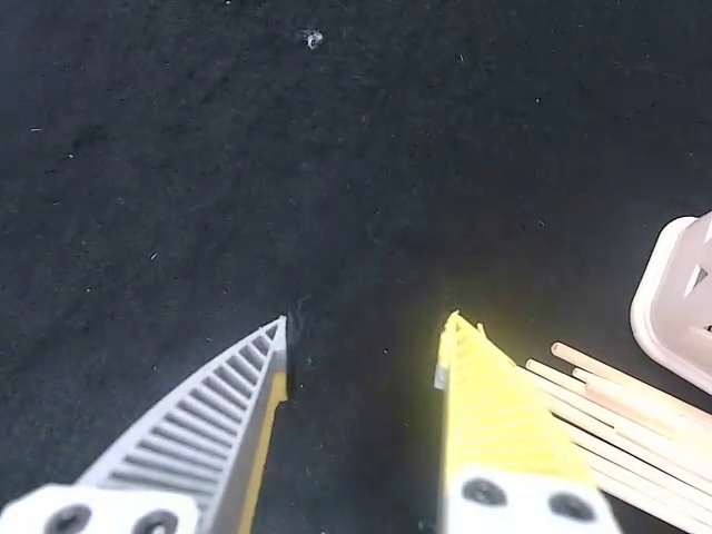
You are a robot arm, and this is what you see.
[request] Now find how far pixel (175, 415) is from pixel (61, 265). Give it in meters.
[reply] 0.133 m
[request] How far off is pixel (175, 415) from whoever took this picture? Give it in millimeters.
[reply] 93 mm
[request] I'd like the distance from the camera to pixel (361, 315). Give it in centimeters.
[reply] 20.4 cm
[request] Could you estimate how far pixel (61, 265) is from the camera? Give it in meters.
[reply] 0.197 m
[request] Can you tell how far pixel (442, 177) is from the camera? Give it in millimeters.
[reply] 224 mm
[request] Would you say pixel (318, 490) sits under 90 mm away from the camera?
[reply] No
